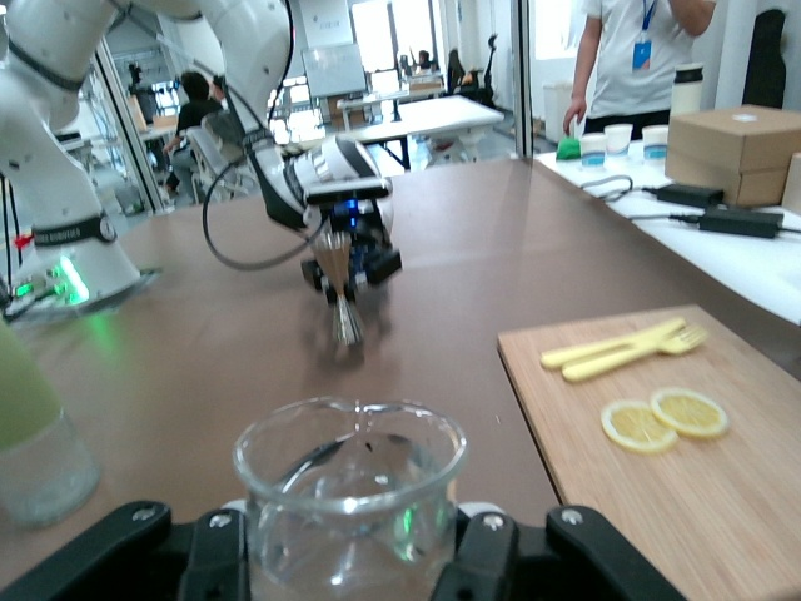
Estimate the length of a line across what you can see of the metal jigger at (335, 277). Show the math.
Actual size ≈ 14.0 cm
Endpoints: (329, 233), (345, 344)
Apparent size = √((345 - 329)² + (344 - 233)²) = 112 px
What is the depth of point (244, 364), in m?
0.62
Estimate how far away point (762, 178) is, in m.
0.84
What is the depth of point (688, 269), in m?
0.68
